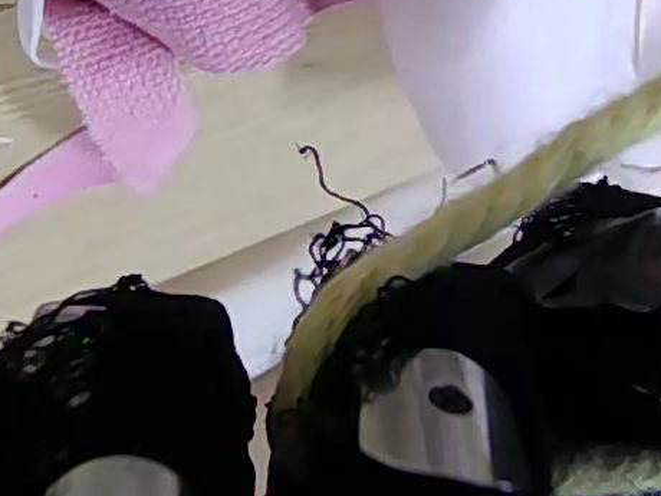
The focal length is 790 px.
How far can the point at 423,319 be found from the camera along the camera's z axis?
0.075 metres

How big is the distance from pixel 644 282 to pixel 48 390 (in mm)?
62

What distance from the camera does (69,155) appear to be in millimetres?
267

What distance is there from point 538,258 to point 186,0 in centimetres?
11.6

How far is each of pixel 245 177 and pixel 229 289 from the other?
0.125 metres

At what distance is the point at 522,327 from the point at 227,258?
411 mm

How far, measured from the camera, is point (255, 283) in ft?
1.588

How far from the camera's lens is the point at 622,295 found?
87mm

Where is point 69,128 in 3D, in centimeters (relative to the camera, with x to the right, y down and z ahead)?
(-8.5, -3.9, 25.0)

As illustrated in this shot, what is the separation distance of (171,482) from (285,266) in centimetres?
42.8

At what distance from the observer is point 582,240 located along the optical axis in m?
0.092

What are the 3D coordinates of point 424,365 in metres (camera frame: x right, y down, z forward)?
(0.008, 0.010, 0.071)

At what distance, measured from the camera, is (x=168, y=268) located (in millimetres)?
443

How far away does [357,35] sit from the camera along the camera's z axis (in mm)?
288

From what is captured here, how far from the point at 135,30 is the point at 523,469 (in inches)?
6.06

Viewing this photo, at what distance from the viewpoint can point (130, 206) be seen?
336 millimetres

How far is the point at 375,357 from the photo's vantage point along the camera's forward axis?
0.240 feet

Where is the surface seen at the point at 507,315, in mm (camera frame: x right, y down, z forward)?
(17, 6, 77)
